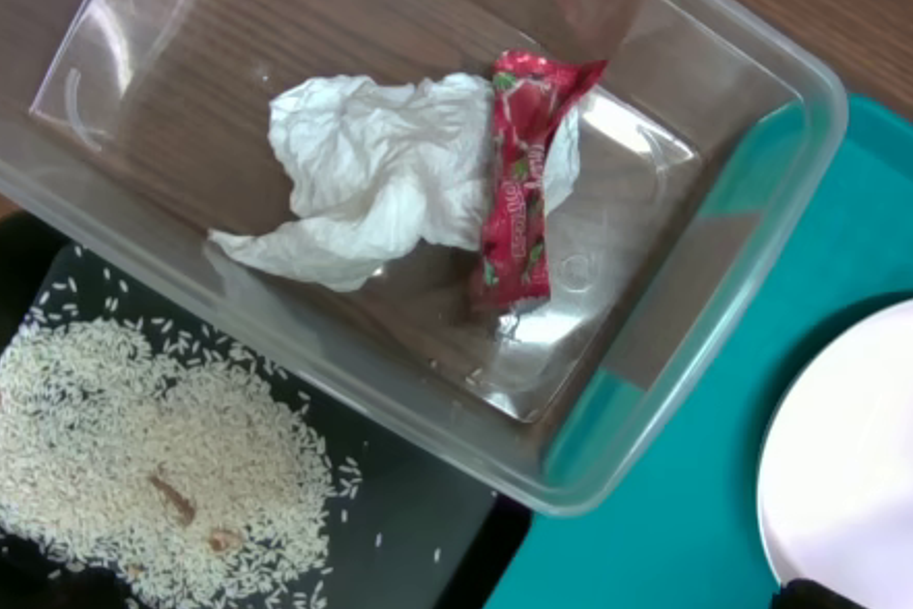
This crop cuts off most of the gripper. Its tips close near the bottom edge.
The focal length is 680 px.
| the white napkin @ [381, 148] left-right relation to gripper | Left. |
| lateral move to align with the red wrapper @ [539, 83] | Right: 4 centimeters. |
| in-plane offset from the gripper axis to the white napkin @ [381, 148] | Left: 3 centimeters, up: 3 centimeters. |
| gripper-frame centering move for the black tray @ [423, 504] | Left: 1 centimeter, down: 14 centimeters. |
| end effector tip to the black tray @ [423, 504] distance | 25 centimeters. |
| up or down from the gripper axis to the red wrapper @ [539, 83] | Up. |
